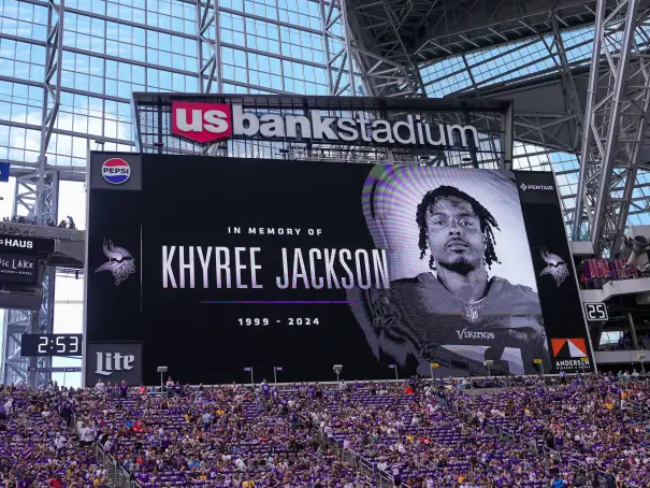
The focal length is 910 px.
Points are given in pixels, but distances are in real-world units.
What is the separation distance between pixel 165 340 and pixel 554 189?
20.2 m

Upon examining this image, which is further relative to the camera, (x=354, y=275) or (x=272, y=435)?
(x=354, y=275)

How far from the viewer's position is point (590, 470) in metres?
28.9

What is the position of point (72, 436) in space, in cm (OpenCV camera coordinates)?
(-771, 589, 2792)

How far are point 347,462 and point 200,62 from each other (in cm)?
3274

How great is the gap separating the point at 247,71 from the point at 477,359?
25.7 meters

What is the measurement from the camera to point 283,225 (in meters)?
39.1

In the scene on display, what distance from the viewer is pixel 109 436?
1090 inches

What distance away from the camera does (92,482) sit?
2409 cm

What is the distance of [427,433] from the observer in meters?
32.3

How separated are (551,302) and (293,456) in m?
16.9

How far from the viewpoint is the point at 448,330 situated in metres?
38.4

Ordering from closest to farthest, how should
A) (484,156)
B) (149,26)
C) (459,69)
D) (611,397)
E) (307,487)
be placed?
1. (307,487)
2. (611,397)
3. (484,156)
4. (149,26)
5. (459,69)

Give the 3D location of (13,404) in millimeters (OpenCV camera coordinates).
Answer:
(-10347, 5334, 30344)

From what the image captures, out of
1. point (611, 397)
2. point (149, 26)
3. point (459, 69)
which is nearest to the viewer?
point (611, 397)

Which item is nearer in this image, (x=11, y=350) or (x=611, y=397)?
(x=611, y=397)

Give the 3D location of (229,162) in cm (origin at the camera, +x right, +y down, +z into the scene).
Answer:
(-418, -355, 3993)

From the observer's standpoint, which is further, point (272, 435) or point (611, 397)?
point (611, 397)

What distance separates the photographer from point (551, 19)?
57904 millimetres

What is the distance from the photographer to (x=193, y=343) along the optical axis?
3560 centimetres

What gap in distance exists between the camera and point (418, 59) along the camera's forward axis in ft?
213

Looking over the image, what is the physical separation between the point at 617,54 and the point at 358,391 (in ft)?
75.0

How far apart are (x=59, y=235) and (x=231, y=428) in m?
17.7
